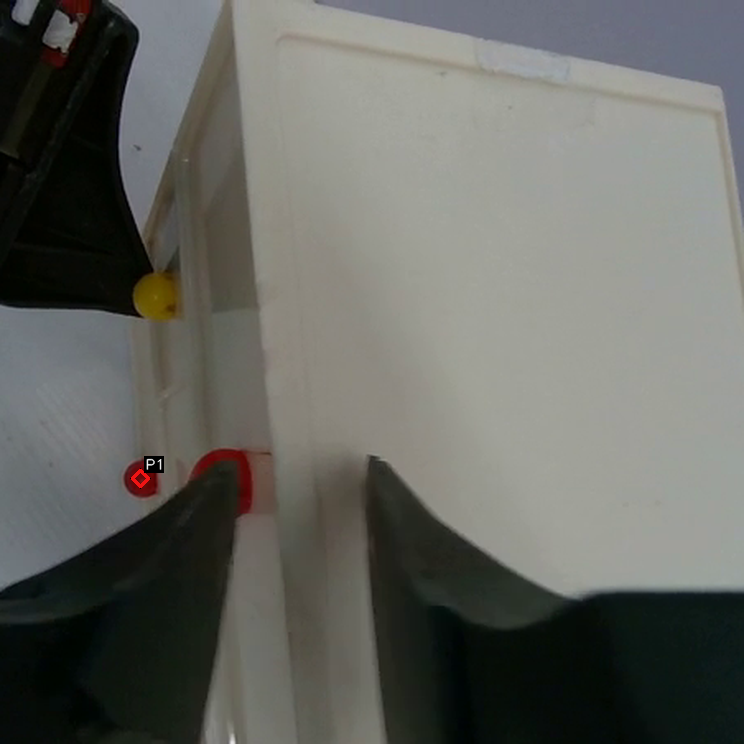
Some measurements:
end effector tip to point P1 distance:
18.7 cm
